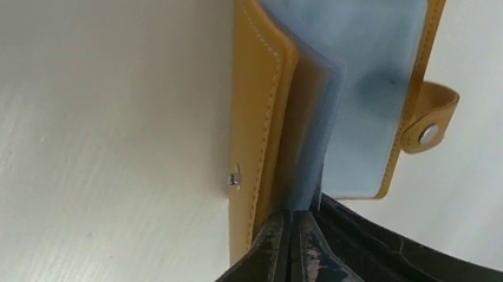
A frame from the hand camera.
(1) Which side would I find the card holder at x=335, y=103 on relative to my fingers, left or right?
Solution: right
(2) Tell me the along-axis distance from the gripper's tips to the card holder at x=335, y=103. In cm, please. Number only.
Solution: 2.2
